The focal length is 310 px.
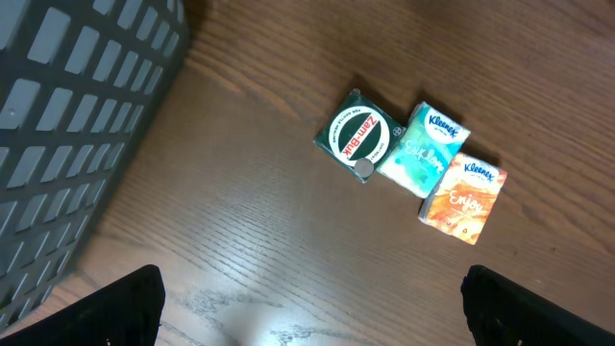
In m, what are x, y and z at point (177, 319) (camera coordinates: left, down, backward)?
(0.139, 0.153, -0.324)

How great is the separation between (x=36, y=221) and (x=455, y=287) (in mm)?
362

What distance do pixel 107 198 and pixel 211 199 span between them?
101 millimetres

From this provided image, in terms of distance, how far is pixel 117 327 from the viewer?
0.079 m

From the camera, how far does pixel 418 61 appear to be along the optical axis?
0.999 ft

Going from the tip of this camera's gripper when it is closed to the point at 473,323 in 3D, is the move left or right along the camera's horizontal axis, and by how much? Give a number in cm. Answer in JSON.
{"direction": "right", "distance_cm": 4.7}

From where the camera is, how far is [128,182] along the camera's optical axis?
12.44 inches

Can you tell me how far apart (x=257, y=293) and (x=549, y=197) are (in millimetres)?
311

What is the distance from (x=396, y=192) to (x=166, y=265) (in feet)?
0.810

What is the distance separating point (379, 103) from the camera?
1.008 feet

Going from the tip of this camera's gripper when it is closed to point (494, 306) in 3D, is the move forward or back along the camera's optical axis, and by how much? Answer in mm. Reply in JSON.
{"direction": "back", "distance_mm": 19}

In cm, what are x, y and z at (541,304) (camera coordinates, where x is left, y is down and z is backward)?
(-5.1, 2.9, -6.8)

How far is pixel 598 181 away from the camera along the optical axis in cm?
30.8

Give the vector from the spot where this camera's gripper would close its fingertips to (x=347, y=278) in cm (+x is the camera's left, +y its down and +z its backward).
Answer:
(-3.9, 7.3, -22.3)

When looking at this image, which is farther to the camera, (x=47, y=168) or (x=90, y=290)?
(x=90, y=290)

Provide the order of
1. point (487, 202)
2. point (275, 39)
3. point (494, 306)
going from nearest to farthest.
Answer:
1. point (494, 306)
2. point (487, 202)
3. point (275, 39)

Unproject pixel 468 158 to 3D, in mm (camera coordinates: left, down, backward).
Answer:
(-144, -14, -281)

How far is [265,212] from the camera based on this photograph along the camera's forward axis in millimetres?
316

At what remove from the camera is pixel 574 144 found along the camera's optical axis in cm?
30.6

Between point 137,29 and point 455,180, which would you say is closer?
point 137,29

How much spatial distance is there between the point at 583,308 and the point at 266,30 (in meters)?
0.425

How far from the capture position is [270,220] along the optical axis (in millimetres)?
316

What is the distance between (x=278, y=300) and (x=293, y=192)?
11.3 cm

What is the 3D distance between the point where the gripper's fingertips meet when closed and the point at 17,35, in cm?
15.4

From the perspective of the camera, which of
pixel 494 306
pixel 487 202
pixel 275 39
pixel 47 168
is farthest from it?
pixel 275 39

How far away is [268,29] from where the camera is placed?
305 mm
